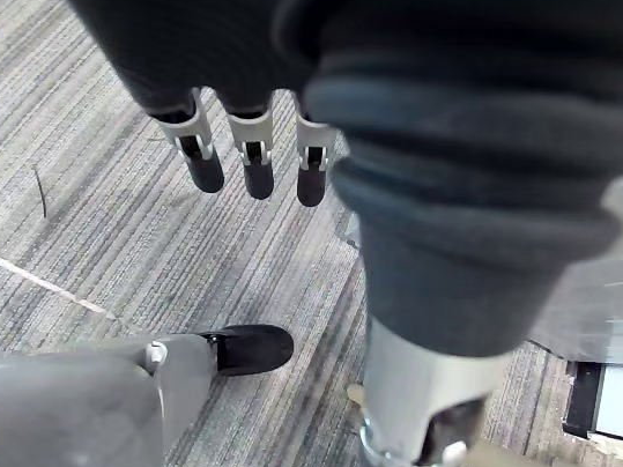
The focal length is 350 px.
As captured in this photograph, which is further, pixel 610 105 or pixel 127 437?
pixel 127 437

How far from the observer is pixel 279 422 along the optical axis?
1.590 ft

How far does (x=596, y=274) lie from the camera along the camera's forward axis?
37.4 cm

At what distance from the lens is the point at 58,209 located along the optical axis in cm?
49.8

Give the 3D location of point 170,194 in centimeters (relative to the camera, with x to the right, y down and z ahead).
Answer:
(-21.6, -5.8, 53.5)

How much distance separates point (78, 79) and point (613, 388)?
995mm

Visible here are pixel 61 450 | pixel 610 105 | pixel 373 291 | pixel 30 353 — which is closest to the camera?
pixel 610 105

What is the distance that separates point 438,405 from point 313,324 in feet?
1.538

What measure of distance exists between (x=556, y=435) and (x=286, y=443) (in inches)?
18.59

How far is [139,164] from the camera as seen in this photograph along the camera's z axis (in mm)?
537

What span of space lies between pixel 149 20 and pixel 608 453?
0.879m

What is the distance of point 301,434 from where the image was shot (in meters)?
0.487

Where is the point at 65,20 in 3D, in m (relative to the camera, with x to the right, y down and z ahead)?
(-0.395, -0.341, 0.574)

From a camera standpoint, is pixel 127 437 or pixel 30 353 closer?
pixel 127 437

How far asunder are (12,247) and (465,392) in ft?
1.942

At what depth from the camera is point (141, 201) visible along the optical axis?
0.524 m

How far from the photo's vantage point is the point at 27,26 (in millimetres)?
557

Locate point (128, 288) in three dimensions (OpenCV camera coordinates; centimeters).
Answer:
(-25.8, 7.8, 48.7)

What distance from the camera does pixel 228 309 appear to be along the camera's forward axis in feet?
1.672

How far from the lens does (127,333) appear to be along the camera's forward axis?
18.53 inches

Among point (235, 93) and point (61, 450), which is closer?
point (235, 93)

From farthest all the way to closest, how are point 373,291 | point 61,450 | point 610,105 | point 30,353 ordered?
point 30,353
point 61,450
point 373,291
point 610,105
